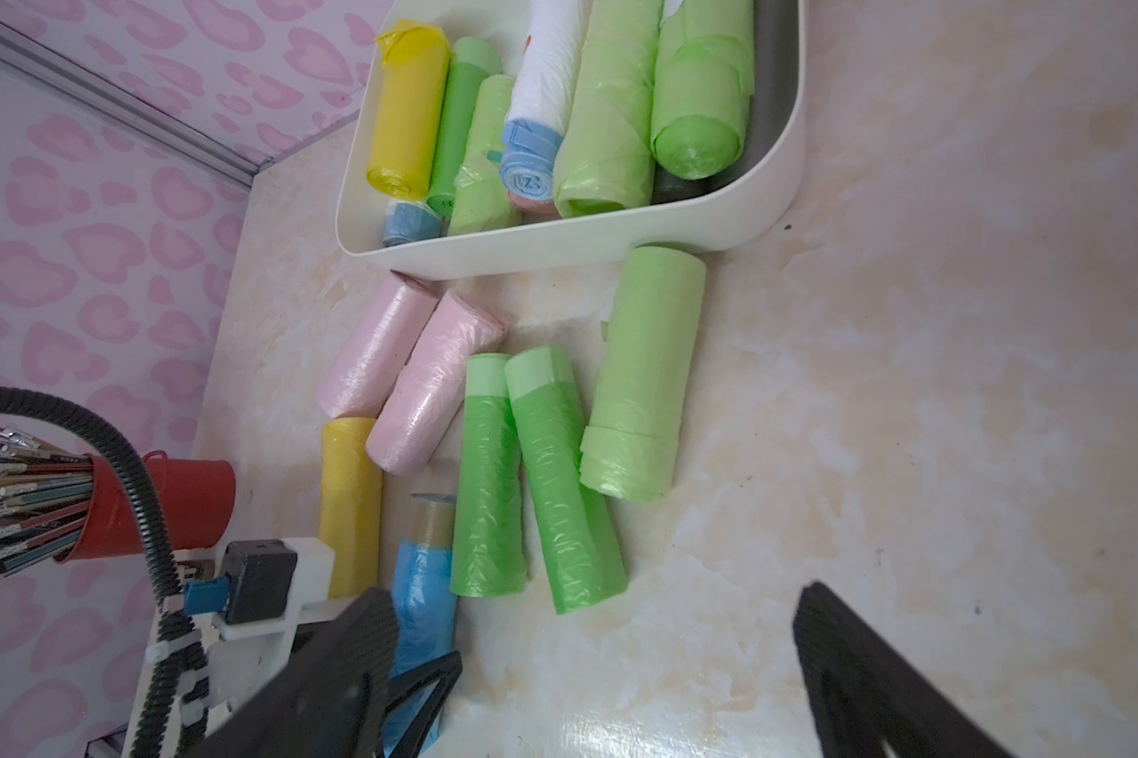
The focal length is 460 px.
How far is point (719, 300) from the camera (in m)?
0.29
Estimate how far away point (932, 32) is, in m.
0.26
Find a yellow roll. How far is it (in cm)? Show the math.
Pixel: (413, 44)
Edges: (378, 108), (440, 112)
Size in the image = sqrt((440 - 378)^2 + (112 - 108)^2) = 62 px
Physical size ≈ 4.8 cm
Distance = focal length * physical size / size in the image = 460 * 4.8 / 62 = 35.6 cm
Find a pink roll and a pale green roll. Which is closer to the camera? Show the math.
Pink roll: at (355, 392), depth ≈ 38.2 cm
Pale green roll: at (630, 440), depth ≈ 24.8 cm
Comparison: 24.8 < 38.2
Closer to the camera: pale green roll
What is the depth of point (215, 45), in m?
0.53
